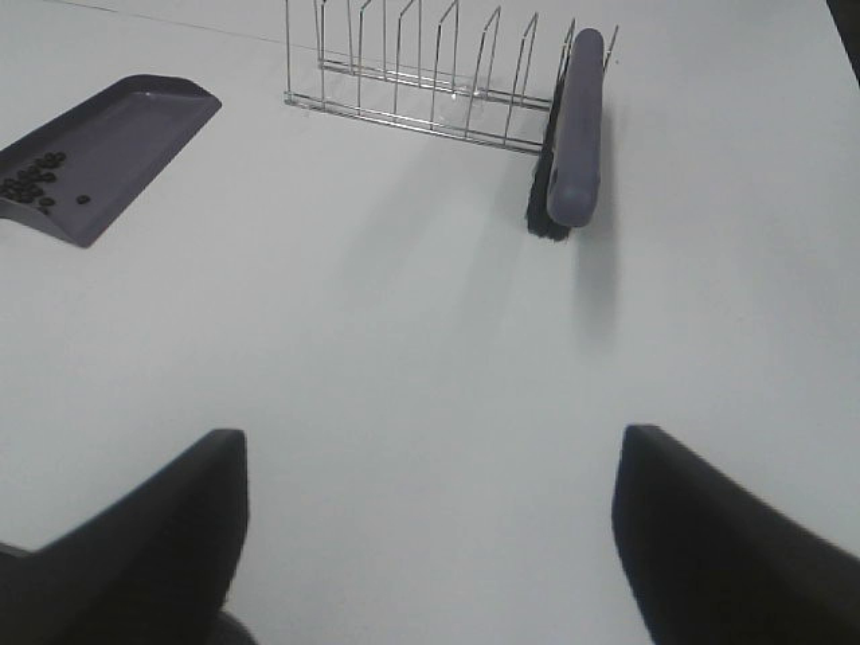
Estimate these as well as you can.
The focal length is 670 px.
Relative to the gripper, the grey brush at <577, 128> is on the right.
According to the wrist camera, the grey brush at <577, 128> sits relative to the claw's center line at 18 mm up.
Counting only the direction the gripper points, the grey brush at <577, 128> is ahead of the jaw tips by 357 mm.
